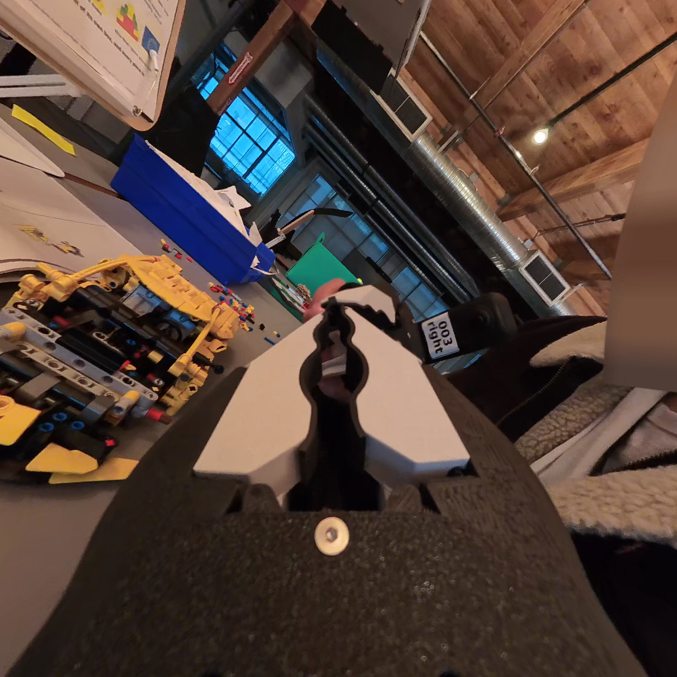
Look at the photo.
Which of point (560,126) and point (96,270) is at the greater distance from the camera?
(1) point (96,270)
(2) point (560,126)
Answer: (2) point (560,126)
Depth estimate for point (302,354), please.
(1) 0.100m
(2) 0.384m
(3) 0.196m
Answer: (1) 0.100m
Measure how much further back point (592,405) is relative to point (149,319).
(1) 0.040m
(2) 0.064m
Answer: (1) 0.040m
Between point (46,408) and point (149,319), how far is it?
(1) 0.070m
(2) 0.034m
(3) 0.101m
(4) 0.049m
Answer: (3) 0.101m
